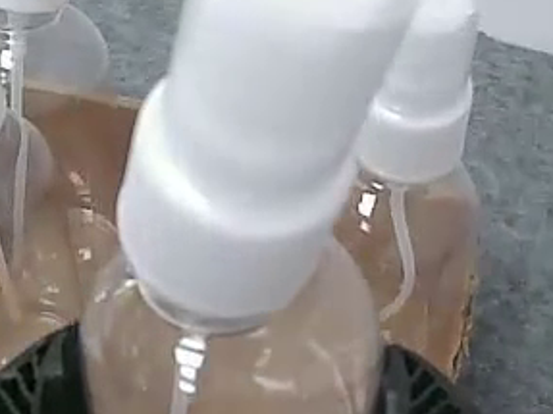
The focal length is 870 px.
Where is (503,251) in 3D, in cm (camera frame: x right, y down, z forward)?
(7.7, 1.5, 30.0)

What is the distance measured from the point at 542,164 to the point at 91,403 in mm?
247

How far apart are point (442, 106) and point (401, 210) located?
3.1cm

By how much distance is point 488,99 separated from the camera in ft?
1.154

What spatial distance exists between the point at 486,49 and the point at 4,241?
241 millimetres

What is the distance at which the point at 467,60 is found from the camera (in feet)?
0.524

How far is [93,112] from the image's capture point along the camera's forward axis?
0.831ft

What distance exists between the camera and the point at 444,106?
16.7 cm

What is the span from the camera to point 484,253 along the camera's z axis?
0.981 ft

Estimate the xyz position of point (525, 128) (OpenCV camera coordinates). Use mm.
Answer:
(96, -31, 342)

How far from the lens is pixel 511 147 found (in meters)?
0.333

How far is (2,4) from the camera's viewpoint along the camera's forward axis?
198 millimetres

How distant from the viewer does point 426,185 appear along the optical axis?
0.608 feet

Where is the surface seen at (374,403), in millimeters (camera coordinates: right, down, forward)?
(14, 27, 122)

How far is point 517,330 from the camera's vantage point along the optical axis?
0.280 meters
